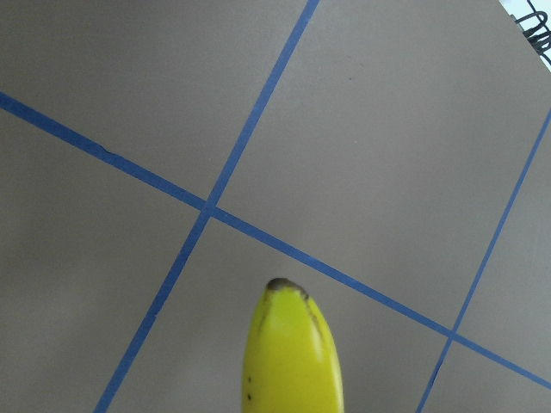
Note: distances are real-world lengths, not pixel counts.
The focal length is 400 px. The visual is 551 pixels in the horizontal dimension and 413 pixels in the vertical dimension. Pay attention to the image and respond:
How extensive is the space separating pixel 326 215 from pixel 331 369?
0.887 ft

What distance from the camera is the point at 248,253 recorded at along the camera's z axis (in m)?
0.388

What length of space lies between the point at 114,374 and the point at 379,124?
1.179 feet

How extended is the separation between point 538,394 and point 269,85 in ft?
2.292

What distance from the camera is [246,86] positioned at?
36.4 centimetres

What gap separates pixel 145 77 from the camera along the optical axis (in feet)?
1.062

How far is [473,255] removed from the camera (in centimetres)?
54.6

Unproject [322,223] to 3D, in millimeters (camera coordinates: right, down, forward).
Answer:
(50, 16, 423)

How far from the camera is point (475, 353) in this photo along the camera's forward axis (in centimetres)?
57.9

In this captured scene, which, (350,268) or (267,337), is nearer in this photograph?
(267,337)

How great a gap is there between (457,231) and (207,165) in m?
0.350

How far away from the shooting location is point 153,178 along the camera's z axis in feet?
1.107

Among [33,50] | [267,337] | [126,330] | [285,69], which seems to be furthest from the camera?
[285,69]

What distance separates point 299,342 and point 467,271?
1.500 ft

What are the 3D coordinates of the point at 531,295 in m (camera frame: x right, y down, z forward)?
(0.402, 0.137, 0.626)

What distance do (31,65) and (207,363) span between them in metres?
0.292

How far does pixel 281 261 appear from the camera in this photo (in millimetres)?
406

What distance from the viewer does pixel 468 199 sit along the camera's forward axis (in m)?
0.526

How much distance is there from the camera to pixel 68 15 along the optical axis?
293 millimetres

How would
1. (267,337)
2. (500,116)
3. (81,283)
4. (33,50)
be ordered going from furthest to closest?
(500,116) → (81,283) → (33,50) → (267,337)

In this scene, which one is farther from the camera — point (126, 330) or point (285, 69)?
point (285, 69)

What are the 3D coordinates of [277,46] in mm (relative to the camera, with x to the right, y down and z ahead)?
(2, -151, 373)

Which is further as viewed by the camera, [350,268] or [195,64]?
[350,268]
